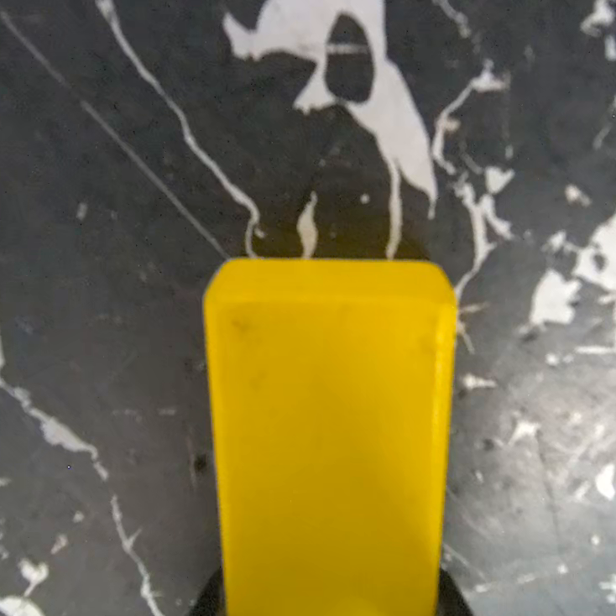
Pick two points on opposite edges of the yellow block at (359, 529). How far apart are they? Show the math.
Real size ≈ 2.8 cm
Edges: (221, 529), (441, 529)
Apparent size = 441 − 221 = 220 px
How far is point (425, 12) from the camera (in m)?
0.066
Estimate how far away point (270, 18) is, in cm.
6.7
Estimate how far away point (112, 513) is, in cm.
9.1
